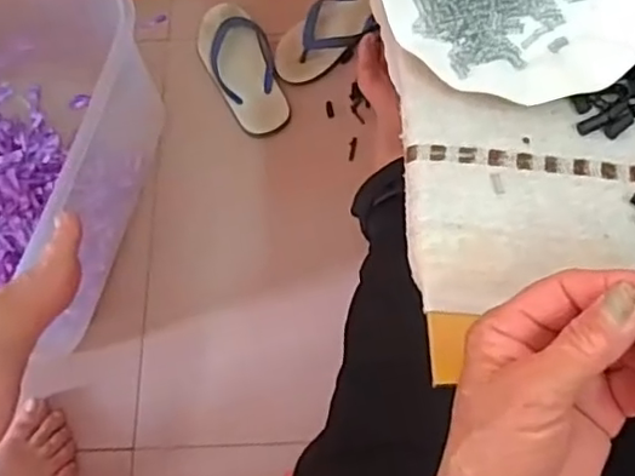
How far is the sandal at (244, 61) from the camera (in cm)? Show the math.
Opposite edges: (211, 7), (278, 130)
Real span: about 21.4 cm
Span in the image = sqrt((278 - 211)^2 + (130 - 7)^2) = 140 px
Focal length: about 680 px
Distance = focal length * real span / span in the image = 680 * 21.4 / 140 = 103.9 cm
